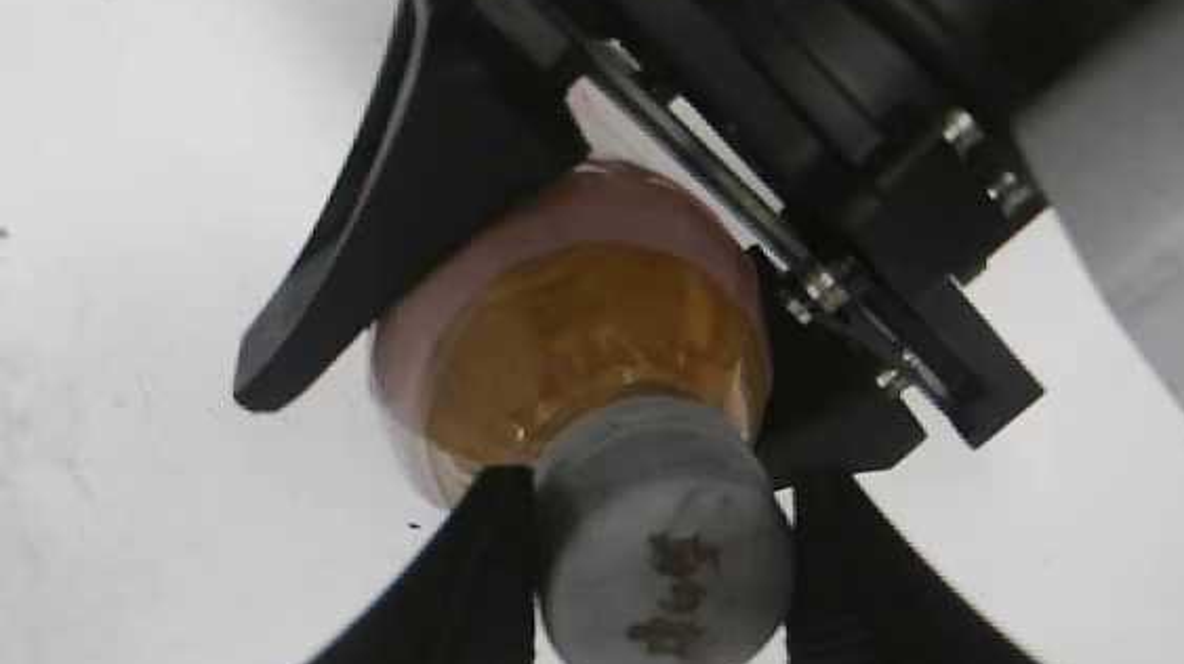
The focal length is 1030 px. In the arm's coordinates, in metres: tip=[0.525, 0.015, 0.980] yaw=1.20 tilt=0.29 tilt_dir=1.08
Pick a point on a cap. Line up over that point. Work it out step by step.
Cap: pixel (667, 574)
Spot straight below the gripper: (668, 551)
Offset right in the image ≈ -0.005 m
Offset up in the image ≈ 0.009 m (measured parallel to the ground, though from here the point appears below the landing spot)
Image right, in the arm's axes = (cos(yaw), sin(yaw)) = (cos(1.20), sin(1.20)) = (0.362, 0.932)
Image up, in the arm's axes = (-sin(yaw), cos(yaw)) = (-0.932, 0.362)
Move = offset right × image right + offset up × image up = -0.005 × (0.362, 0.932) + 0.009 × (-0.932, 0.362) = (-0.010, -0.001) m
Target = tip + move = (0.525, 0.015) + (-0.010, -0.001) = (0.515, 0.014) m
Length of the move = √((-0.010)² + (-0.001)²) = 0.010 m
Lined up before the move (within 0.02 m)? 0.010 < 0.02, so yes
